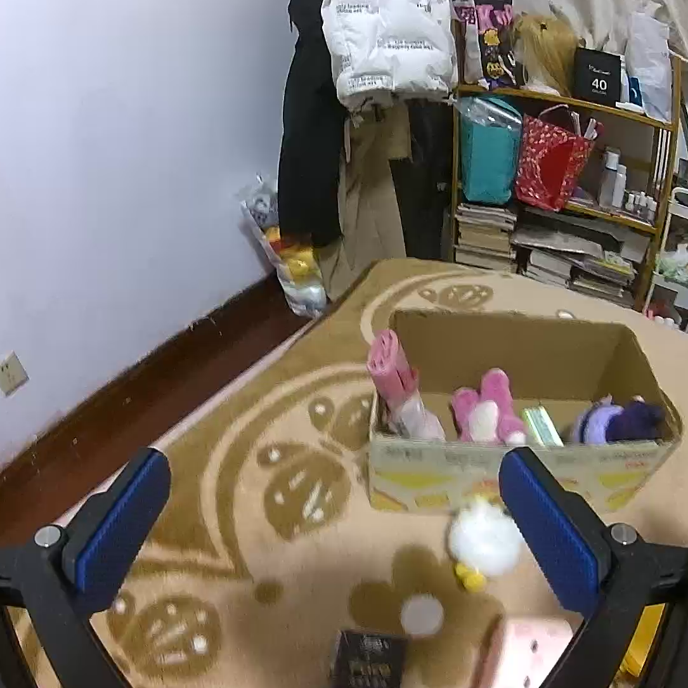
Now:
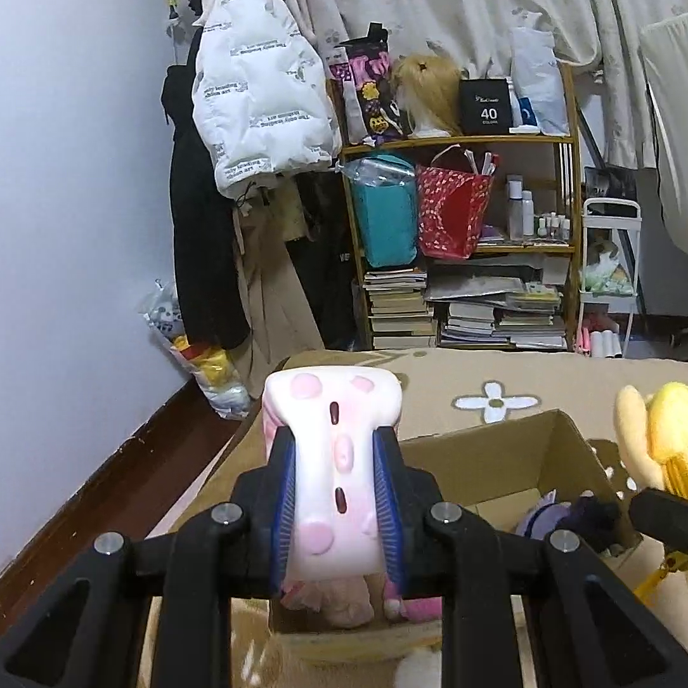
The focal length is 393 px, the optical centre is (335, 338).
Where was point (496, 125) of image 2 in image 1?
[605, 96]
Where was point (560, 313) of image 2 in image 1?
[631, 289]
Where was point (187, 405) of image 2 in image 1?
[263, 298]
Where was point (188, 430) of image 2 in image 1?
[258, 321]
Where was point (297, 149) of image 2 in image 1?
[419, 75]
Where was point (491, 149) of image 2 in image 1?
[596, 117]
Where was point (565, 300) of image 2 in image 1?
[638, 278]
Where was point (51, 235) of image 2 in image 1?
[163, 115]
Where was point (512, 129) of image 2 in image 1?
[619, 103]
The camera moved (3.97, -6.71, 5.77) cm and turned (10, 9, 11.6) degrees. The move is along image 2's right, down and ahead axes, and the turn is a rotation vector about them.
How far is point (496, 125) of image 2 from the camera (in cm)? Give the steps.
Same point in image 1: (605, 96)
Lens distortion: too large to triangulate
Depth by eye ≈ 89.2 cm
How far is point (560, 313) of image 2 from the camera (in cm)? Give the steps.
Same point in image 1: (631, 289)
Lens distortion: too large to triangulate
Depth by eye ≈ 112.5 cm
